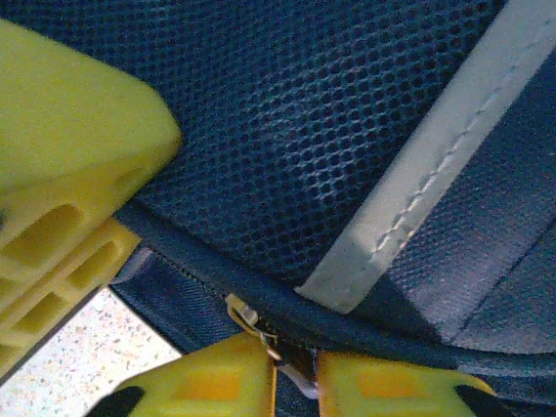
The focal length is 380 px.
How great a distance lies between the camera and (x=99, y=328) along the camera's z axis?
0.682ft

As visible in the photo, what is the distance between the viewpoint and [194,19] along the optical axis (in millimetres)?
74

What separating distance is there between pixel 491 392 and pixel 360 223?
0.034 meters

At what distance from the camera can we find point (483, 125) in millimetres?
60

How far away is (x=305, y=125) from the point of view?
6.6cm

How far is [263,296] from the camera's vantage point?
0.065 metres

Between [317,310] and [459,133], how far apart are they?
3.8 cm

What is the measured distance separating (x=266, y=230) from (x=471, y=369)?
1.86 inches

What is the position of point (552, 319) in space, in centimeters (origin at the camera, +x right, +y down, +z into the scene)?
(6.1, 2.5, 8.2)

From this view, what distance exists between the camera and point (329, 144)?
0.217 feet

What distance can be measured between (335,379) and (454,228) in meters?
0.035

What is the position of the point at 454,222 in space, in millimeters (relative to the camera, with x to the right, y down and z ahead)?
(33, 3, 70)

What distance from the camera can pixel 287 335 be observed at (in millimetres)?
73

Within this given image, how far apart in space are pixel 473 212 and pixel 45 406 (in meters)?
0.241

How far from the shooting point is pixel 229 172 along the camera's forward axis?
67 millimetres

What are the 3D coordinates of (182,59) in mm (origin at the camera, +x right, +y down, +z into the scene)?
(-18, -29, 74)

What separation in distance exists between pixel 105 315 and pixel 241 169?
178 millimetres

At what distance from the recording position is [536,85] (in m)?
0.062
